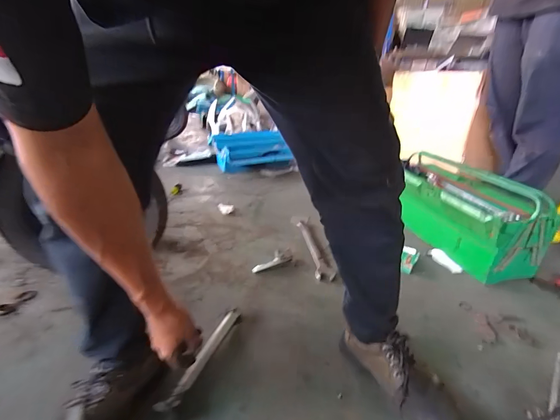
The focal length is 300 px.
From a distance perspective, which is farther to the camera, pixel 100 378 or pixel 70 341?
pixel 70 341

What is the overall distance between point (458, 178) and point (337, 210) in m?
0.860

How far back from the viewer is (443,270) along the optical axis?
103.3 cm

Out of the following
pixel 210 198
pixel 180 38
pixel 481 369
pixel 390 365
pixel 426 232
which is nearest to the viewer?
pixel 180 38

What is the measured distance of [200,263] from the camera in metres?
1.019

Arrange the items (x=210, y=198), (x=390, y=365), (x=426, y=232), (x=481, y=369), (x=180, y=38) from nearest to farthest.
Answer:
(x=180, y=38), (x=390, y=365), (x=481, y=369), (x=426, y=232), (x=210, y=198)

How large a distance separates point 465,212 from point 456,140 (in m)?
0.686

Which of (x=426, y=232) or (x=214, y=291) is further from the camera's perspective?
(x=426, y=232)

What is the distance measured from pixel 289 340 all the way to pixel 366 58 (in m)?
0.631

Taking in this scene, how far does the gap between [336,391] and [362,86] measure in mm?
594

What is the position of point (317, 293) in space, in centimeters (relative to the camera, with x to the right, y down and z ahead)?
(11.3, 25.1, 90.0)

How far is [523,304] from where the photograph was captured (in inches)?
34.67

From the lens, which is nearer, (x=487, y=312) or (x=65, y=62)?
(x=65, y=62)

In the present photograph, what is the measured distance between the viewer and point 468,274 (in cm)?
98.1

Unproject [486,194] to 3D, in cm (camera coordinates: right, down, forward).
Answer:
(68.3, -5.1, 99.4)

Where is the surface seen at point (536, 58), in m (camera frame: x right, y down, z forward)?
(0.827, -0.491, 0.972)

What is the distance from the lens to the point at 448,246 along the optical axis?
1.052m

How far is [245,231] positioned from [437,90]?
1191mm

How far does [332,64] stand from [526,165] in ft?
3.350

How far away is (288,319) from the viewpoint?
2.647 feet

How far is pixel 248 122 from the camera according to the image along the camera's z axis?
2.365 metres

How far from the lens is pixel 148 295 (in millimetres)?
413

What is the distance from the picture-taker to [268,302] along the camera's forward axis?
2.803 ft
